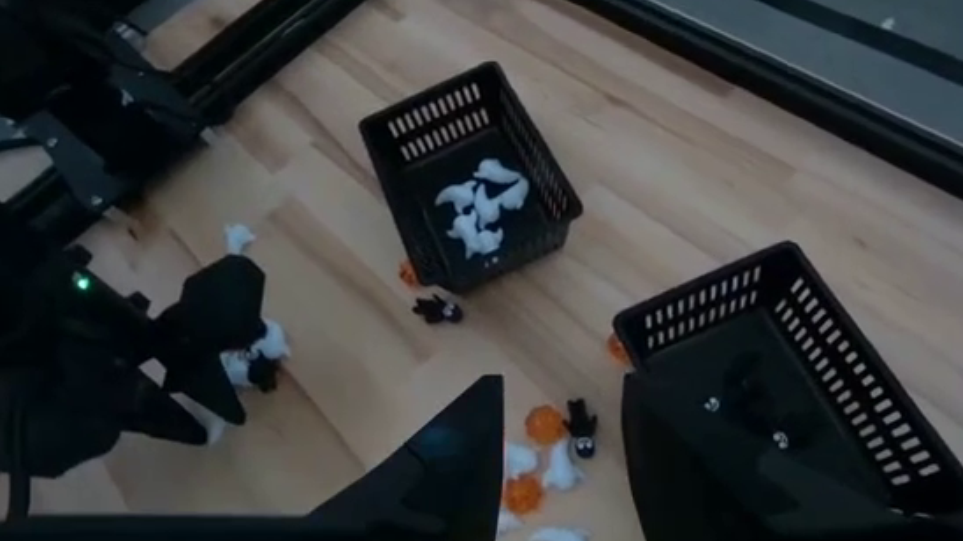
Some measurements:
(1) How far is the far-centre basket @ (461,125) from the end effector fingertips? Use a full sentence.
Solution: The distance separating the far-centre basket @ (461,125) from the fingertips is 38.1 cm.
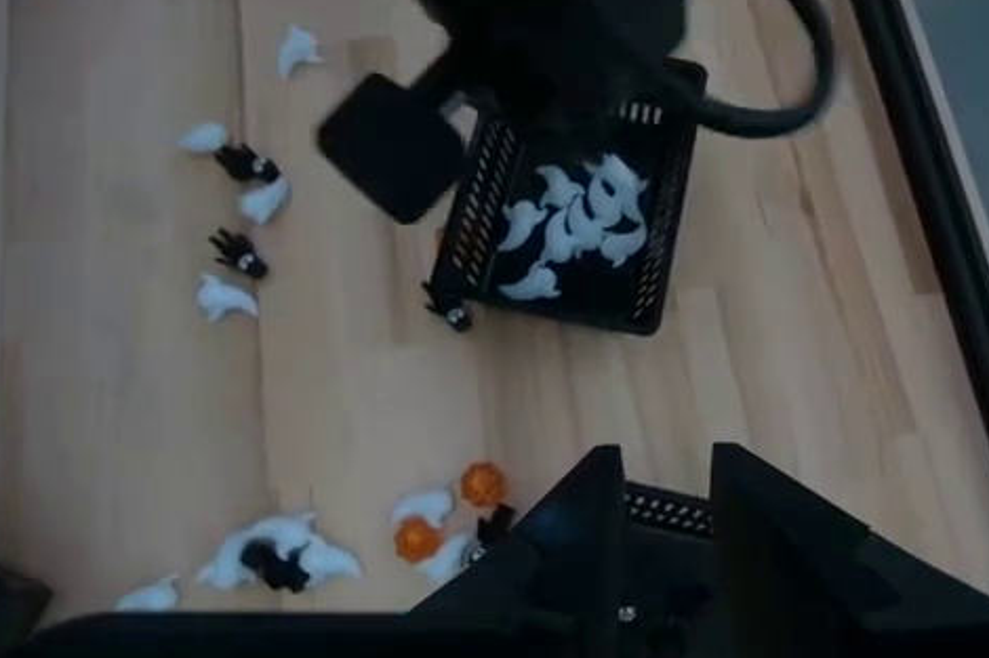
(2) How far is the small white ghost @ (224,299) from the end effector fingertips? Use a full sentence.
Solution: The distance separating the small white ghost @ (224,299) from the fingertips is 34.6 cm.
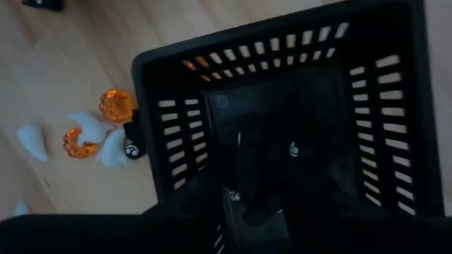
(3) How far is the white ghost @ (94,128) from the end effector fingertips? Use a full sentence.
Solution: The distance separating the white ghost @ (94,128) from the fingertips is 12.4 cm.
